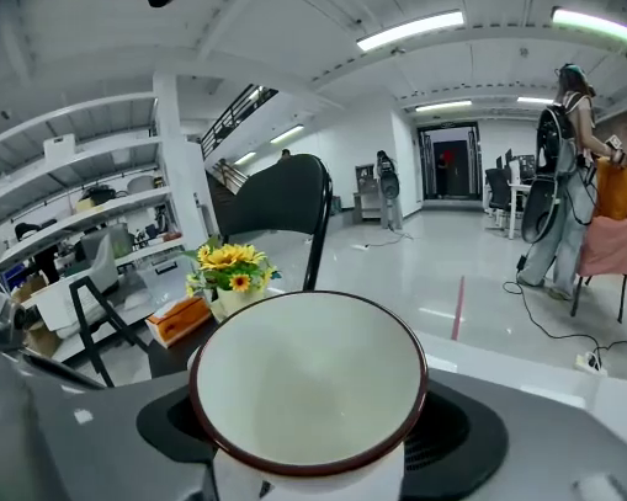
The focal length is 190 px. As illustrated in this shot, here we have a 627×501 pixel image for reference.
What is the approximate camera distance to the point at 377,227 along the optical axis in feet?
11.30

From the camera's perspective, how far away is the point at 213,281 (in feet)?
1.32

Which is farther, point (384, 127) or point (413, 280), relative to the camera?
point (384, 127)

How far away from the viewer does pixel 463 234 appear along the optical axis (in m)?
2.26

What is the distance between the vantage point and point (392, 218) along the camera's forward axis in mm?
3596

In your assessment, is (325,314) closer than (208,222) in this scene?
Yes

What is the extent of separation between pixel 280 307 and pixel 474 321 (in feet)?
3.86

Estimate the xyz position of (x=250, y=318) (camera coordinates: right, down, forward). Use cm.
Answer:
(-3.1, 3.3, 8.4)

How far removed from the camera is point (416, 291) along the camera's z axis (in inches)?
47.19

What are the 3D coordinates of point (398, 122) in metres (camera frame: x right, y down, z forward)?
(1.882, -2.922, 3.626)

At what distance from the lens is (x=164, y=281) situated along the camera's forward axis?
3.917 ft

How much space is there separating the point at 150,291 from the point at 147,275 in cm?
13.2

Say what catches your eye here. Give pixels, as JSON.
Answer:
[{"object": "cup", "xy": [309, 378]}]

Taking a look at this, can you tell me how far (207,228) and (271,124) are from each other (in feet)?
10.52

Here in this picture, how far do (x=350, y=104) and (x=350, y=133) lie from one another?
697 millimetres

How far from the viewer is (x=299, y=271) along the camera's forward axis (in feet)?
6.54

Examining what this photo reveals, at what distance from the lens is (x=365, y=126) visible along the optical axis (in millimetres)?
3693

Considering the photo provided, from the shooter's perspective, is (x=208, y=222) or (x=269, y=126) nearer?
(x=208, y=222)
